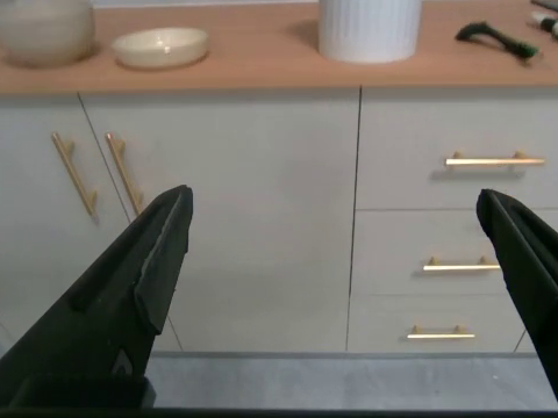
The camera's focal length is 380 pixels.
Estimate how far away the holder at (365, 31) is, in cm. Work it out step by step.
Real size ≈ 13.1 cm
Opposite edges: (319, 31), (417, 31)
Size in the image = 417 − 319 = 98 px
Depth = focal length × real size ÷ size in the image = 380 × 13.1 ÷ 98 = 50.8 cm
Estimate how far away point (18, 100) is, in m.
0.512
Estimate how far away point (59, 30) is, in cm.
49.5
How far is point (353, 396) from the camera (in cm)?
89.3
